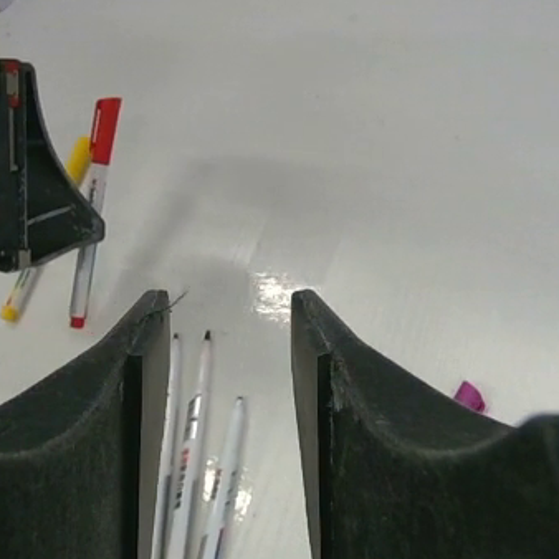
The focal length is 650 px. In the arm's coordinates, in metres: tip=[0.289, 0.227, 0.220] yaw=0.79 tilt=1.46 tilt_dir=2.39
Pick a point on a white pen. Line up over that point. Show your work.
White pen: pixel (192, 465)
Going straight down, the gripper lands at: (361, 478)
Offset right in the picture ~ -0.084 m
Offset up in the picture ~ 0.011 m
Picture right, in the arm's axes = (cos(yaw), sin(yaw)) = (cos(0.79), sin(0.79)) = (0.704, 0.710)
Picture up, in the arm's axes = (-sin(yaw), cos(yaw)) = (-0.710, 0.704)
Move = offset right * picture right + offset up * picture up = -0.084 * (0.704, 0.710) + 0.011 * (-0.710, 0.704) = (-0.067, -0.052) m
Goal = tip + move = (0.289, 0.227) + (-0.067, -0.052) = (0.222, 0.175) m
Distance to move = sqrt((-0.067)**2 + (-0.052)**2) = 0.085 m
Lined up before the move (within 0.02 m)? 0.085 >= 0.02, so no
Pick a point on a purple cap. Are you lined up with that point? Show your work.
Purple cap: pixel (467, 387)
Going straight down, the gripper lands at: (361, 478)
Offset right in the picture ~ 0.057 m
Offset up in the picture ~ 0.037 m
Picture right, in the arm's axes = (cos(yaw), sin(yaw)) = (cos(0.79), sin(0.79)) = (0.704, 0.710)
Picture up, in the arm's axes = (-sin(yaw), cos(yaw)) = (-0.710, 0.704)
Move = offset right * picture right + offset up * picture up = 0.057 * (0.704, 0.710) + 0.037 * (-0.710, 0.704) = (0.014, 0.067) m
Goal = tip + move = (0.289, 0.227) + (0.014, 0.067) = (0.303, 0.294) m
Distance to move = sqrt(0.014**2 + 0.067**2) = 0.068 m
Lined up (within 0.02 m)? 0.068 >= 0.02, so no
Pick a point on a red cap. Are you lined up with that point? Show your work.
Red cap: pixel (108, 109)
Going straight down, the gripper lands at: (361, 478)
Offset right in the picture ~ -0.116 m
Offset up in the picture ~ 0.203 m
Picture right, in the arm's axes = (cos(yaw), sin(yaw)) = (cos(0.79), sin(0.79)) = (0.704, 0.710)
Picture up, in the arm's axes = (-sin(yaw), cos(yaw)) = (-0.710, 0.704)
Move = offset right * picture right + offset up * picture up = -0.116 * (0.704, 0.710) + 0.203 * (-0.710, 0.704) = (-0.226, 0.061) m
Goal = tip + move = (0.289, 0.227) + (-0.226, 0.061) = (0.063, 0.288) m
Distance to move = sqrt((-0.226)**2 + 0.061**2) = 0.234 m
Lined up (within 0.02 m)? 0.234 >= 0.02, so no
